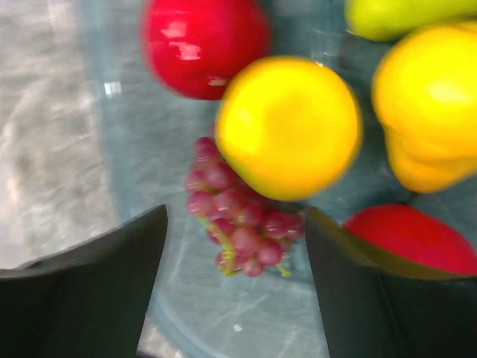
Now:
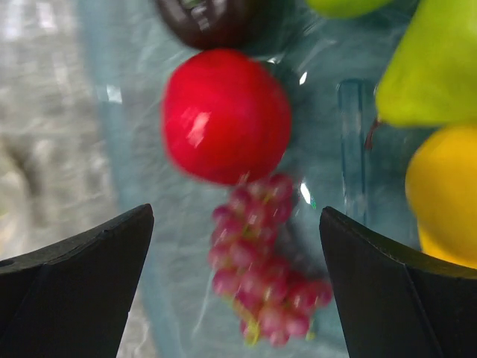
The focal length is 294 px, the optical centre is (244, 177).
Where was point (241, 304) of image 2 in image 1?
[216, 226]
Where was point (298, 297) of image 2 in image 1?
[272, 222]
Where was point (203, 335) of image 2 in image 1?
[182, 280]
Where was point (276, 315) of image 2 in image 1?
[251, 238]
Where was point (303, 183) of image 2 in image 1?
hidden
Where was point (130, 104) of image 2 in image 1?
[118, 37]
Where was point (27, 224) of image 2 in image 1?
[14, 168]
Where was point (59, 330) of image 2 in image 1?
on the gripper
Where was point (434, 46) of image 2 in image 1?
out of view
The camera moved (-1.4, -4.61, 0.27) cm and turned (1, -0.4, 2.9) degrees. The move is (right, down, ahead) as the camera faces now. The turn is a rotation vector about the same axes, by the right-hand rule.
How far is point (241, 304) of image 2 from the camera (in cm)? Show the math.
Match in image 1: (216, 226)
Lens distortion: small
Without the rotation = (216, 226) rotated by (-1, 0.4, -2.9) degrees = (221, 233)
Shift in y = 233 − 304 = -71 px
Pixels from centre = 233 − 177 = 56 px
Depth = (focal length × move down − pixels from centre × move ahead) ÷ shift = (294 × (-4.61) − 56 × 0.27) ÷ (-71) = (-1355.34 − 15.12) ÷ (-71) = -1370.46 ÷ (-71) = 19.3 cm
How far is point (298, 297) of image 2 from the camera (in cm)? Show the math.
Match in image 1: (272, 222)
Lens distortion: small
Without the rotation = (272, 222) rotated by (-1, 0.4, -2.9) degrees = (277, 226)
Shift in y = 226 − 297 = -71 px
Pixels from centre = 226 − 177 = 49 px
Depth = (focal length × move down − pixels from centre × move ahead) ÷ shift = (294 × (-4.61) − 49 × 0.27) ÷ (-71) = (-1355.34 − 13.23) ÷ (-71) = -1368.57 ÷ (-71) = 19.3 cm
